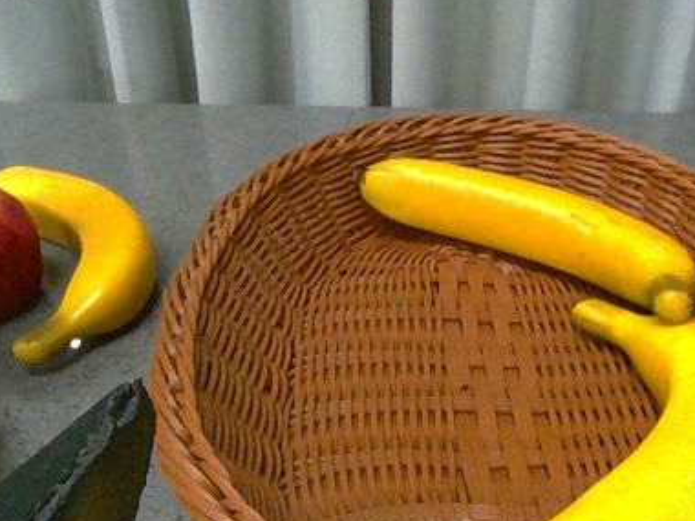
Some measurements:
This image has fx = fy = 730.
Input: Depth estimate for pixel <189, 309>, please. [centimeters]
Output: ~27.5 cm
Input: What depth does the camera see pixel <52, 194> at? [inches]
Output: ~16.7 in
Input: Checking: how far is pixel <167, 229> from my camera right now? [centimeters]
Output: ~45.4 cm
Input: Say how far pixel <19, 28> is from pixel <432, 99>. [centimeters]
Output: ~36.7 cm
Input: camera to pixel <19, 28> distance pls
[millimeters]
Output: ~630 mm
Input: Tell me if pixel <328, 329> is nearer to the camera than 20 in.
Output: yes
